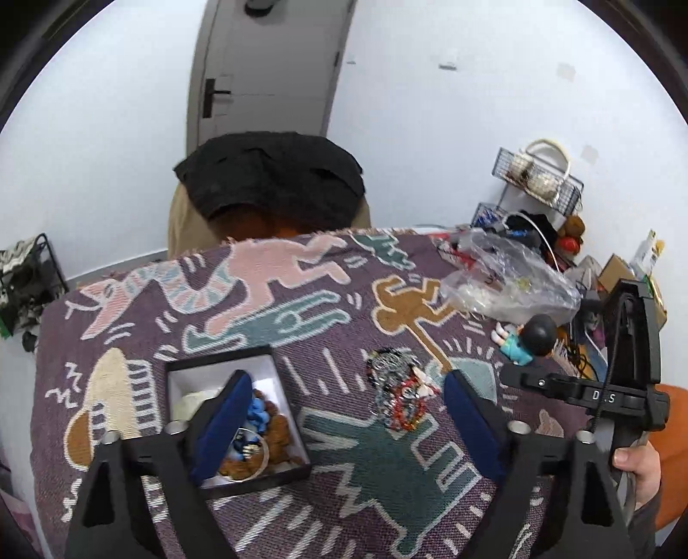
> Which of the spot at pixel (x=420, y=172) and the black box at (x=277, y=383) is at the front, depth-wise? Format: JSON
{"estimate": "black box at (x=277, y=383)"}
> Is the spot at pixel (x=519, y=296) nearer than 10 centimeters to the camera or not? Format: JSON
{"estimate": false}
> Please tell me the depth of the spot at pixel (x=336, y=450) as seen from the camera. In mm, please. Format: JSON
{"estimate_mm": 222}
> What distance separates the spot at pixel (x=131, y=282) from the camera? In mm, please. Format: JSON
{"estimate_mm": 298}
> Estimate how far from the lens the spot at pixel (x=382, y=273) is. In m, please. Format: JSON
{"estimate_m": 0.456}
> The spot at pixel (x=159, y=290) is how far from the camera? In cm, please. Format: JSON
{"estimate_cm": 31.7}
